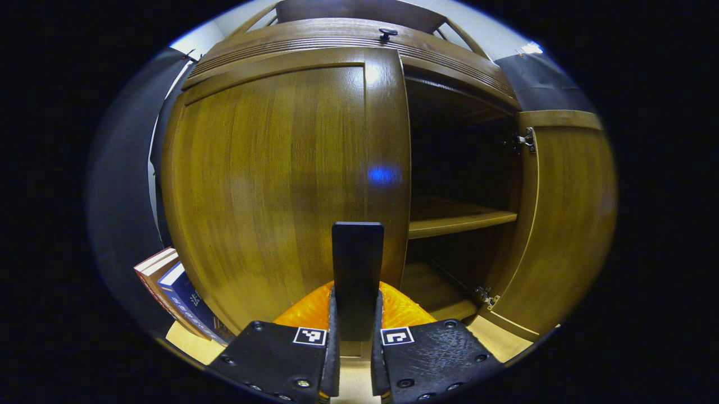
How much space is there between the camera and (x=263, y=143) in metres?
0.121

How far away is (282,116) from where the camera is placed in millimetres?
117

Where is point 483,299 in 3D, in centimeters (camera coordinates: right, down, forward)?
(29.2, 25.4, 28.3)

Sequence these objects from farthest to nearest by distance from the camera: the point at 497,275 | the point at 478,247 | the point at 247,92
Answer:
the point at 478,247, the point at 497,275, the point at 247,92

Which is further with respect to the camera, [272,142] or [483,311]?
[483,311]

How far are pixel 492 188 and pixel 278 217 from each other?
37.0 cm

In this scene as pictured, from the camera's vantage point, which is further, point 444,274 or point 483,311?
point 444,274

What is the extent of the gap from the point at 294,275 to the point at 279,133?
5.49 inches

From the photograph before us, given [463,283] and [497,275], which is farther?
[463,283]

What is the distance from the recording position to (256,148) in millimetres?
121

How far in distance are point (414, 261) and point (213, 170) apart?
2.067 feet

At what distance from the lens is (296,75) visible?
0.108 metres

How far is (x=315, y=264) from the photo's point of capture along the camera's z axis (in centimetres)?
14.5

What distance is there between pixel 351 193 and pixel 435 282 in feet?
1.585

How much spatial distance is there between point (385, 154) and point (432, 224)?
0.120m

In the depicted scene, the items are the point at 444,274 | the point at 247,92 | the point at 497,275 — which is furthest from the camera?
the point at 444,274

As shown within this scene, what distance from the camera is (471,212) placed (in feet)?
0.838

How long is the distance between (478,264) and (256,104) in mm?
505

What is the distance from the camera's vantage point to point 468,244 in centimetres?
38.3

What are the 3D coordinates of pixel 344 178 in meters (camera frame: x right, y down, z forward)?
(-0.011, -0.021, 0.131)

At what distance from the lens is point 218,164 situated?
0.390ft

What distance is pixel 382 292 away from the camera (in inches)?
4.62

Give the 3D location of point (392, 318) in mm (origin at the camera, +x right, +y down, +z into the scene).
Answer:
(20, 76, 83)
